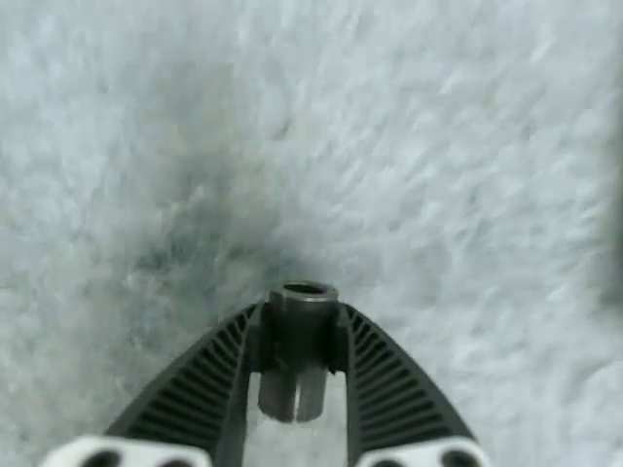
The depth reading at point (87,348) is 199 mm.
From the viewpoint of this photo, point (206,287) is 190 mm away.
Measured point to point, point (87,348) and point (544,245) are 197 mm apart.
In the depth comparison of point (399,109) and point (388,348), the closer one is point (388,348).
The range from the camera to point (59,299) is 206 mm.
